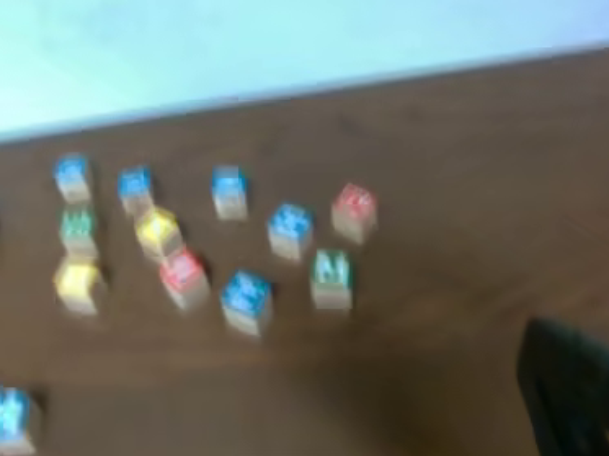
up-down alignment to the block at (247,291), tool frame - 0.18 metres down.
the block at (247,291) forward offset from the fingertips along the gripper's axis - 0.28 metres.
